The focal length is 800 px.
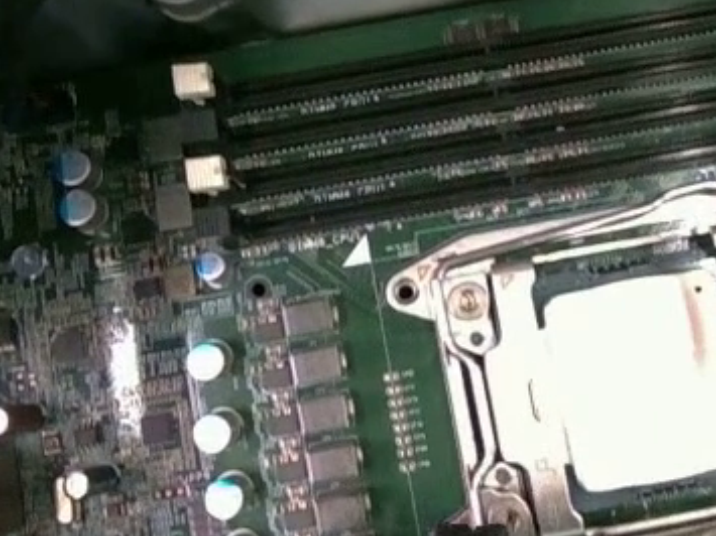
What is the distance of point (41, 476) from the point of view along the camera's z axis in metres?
0.18

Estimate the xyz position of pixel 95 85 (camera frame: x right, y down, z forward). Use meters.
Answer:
(-0.060, -0.042, 0.188)

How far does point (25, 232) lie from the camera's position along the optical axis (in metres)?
0.19

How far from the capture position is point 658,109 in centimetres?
17.5

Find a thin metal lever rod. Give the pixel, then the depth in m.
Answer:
[710,510], 0.164 m

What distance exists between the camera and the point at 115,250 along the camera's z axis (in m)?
0.18

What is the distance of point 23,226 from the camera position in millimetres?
186

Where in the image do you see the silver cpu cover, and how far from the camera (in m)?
(481, 345), 0.171 m

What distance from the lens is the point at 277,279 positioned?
0.18 m

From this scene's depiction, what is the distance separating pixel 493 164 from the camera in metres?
0.18

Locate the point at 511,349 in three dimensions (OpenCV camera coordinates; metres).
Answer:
(0.033, 0.017, 0.168)

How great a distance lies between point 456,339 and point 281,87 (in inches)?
2.72

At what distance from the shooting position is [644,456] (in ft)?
0.53

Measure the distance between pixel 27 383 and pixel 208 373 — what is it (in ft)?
0.14

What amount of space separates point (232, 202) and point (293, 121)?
0.02 m

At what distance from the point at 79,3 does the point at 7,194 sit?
0.05m
